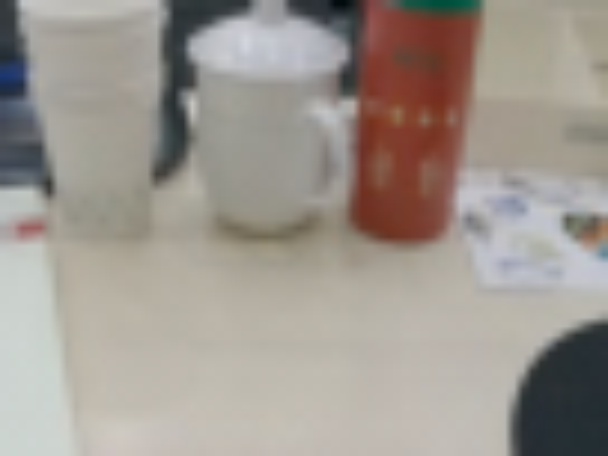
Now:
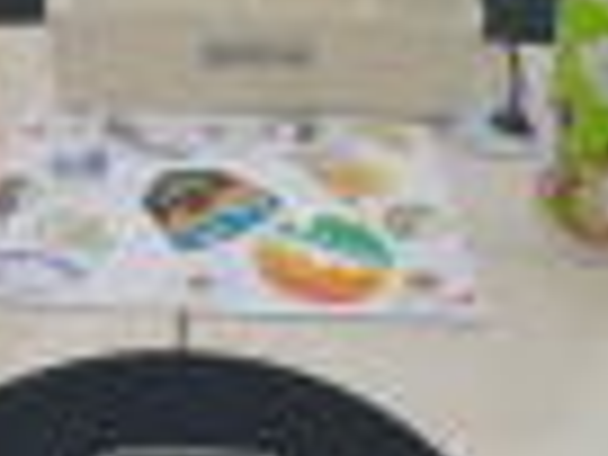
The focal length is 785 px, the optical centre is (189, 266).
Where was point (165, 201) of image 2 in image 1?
[575, 230]
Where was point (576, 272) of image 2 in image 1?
out of view
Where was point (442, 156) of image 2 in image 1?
out of view
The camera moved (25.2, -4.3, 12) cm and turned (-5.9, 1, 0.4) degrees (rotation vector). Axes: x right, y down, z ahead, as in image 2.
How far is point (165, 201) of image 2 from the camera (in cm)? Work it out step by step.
In image 1: (575, 230)
Lens distortion: too large to triangulate
Estimated depth ≈ 34.4 cm
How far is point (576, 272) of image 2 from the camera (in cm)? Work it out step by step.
In image 1: out of view, so can't triangulate
Estimated depth ≈ 30.6 cm
